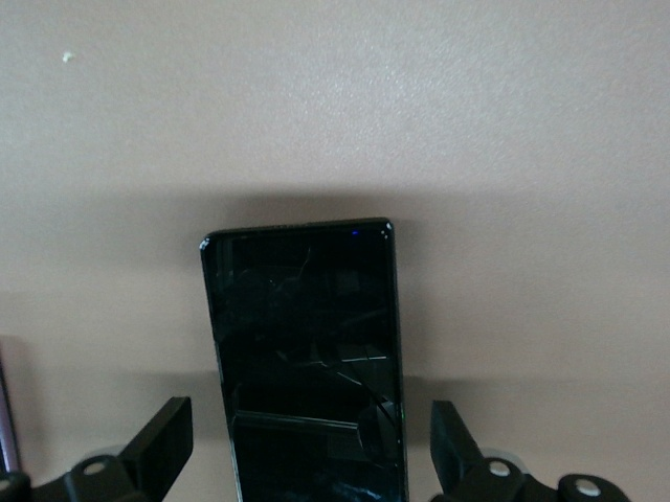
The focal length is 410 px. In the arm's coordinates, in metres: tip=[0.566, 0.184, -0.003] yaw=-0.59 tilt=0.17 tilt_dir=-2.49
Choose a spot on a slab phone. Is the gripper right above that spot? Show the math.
Slab phone: pixel (309, 366)
Going straight down, the gripper lands at: (312, 408)
Error right in the picture ≈ 0.002 m
Error up in the picture ≈ 0.028 m
Picture right, in the arm's axes = (cos(yaw), sin(yaw)) = (cos(-0.59), sin(-0.59)) = (0.831, -0.556)
Picture up, in the arm's axes = (-sin(yaw), cos(yaw)) = (0.556, 0.831)
Move = error right × picture right + error up × picture up = 0.002 × (0.831, -0.556) + 0.028 × (0.556, 0.831) = (0.017, 0.022) m
New position = tip + move = (0.566, 0.184) + (0.017, 0.022) = (0.583, 0.206) m
Length of the move = √(0.017² + 0.022²) = 0.028 m
Lined up (within 0.02 m)? 0.028 ≥ 0.02, so no
